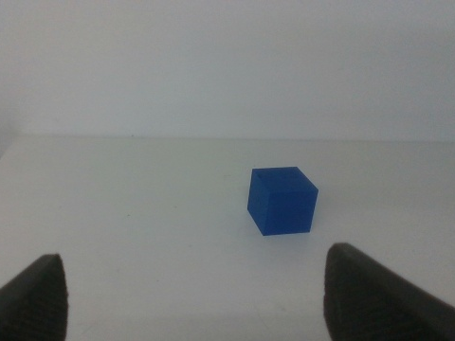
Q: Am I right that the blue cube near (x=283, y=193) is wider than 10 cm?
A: no
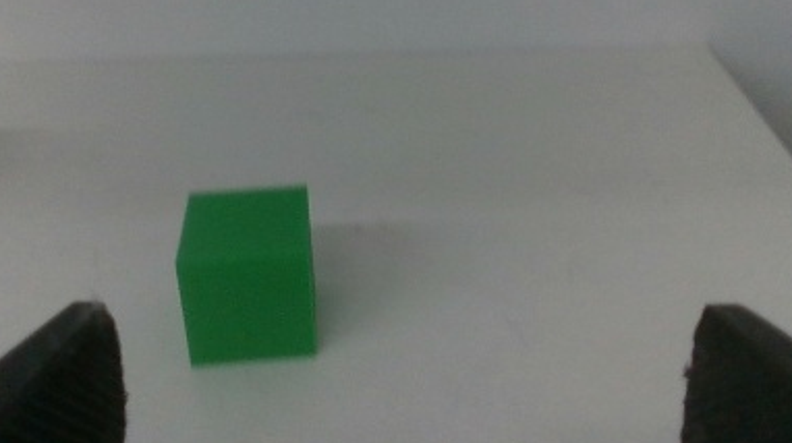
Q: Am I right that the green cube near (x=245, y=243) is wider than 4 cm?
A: yes
